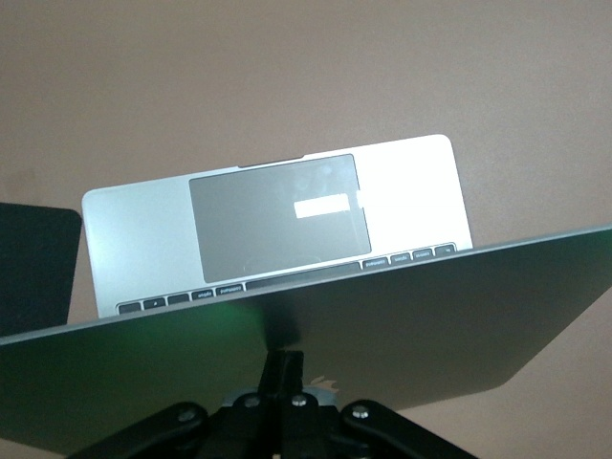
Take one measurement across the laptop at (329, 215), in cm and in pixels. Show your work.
Physical span ≈ 30.4 cm
Opposite edges: (90, 255), (461, 194)
Span in pixels = sqrt((461 - 90)^2 + (255 - 194)^2) = 376 px
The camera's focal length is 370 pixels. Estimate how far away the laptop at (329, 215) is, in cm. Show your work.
Depth = focal length * physical span / span in pixels = 370 * 30.4 / 376 = 29.9 cm
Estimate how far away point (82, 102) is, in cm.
30.4
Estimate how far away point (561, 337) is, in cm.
31.0
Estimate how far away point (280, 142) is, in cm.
31.0
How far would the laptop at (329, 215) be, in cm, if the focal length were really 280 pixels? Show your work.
Depth = focal length * physical span / span in pixels = 280 * 30.4 / 376 = 22.6 cm
